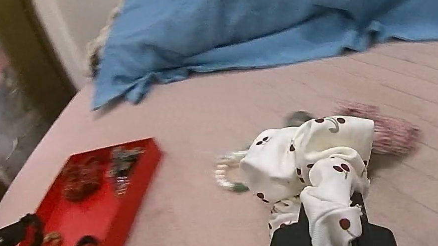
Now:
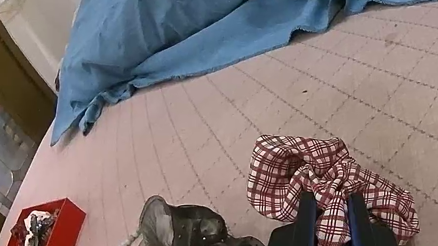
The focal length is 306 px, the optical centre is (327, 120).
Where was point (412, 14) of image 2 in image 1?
[418, 47]
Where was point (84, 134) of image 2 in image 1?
[134, 103]
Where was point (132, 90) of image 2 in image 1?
[188, 73]
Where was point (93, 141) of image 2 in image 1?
[146, 109]
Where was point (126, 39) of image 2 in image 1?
[196, 31]
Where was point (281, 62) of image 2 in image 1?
[334, 66]
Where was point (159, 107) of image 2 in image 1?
[229, 85]
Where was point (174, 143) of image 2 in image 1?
[257, 106]
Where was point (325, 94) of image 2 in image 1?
[371, 83]
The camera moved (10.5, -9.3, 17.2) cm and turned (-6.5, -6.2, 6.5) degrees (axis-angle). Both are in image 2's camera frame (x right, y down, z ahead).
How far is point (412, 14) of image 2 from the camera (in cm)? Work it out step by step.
Same point in image 1: (418, 47)
Lens distortion: too large to triangulate
Depth ≈ 29.2 cm
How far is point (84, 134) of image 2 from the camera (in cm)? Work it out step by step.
Same point in image 1: (134, 103)
Lens distortion: too large to triangulate
Depth ≈ 47.7 cm
